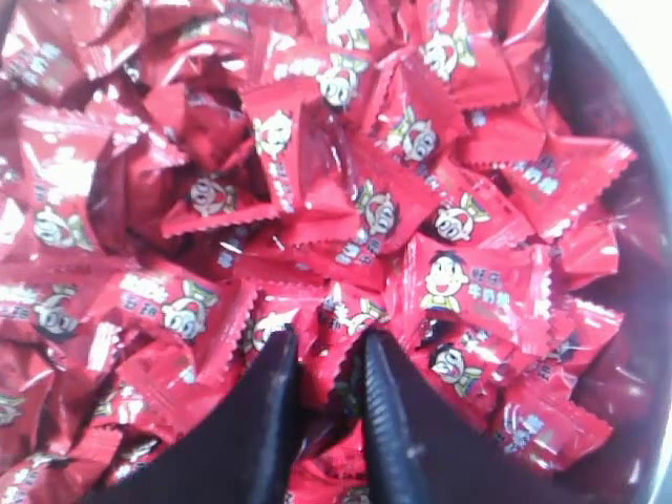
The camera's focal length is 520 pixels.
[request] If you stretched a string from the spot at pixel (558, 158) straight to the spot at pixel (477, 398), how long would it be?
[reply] The distance is about 7.0cm.
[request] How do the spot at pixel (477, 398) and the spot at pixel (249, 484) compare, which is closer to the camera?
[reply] The spot at pixel (249, 484) is nearer the lens.
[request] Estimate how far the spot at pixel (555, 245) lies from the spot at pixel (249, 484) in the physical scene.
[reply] It's about 11.7cm.
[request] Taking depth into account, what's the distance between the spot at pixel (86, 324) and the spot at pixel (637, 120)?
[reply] roughly 15.5cm
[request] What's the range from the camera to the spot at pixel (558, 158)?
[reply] Maybe 13.9cm.
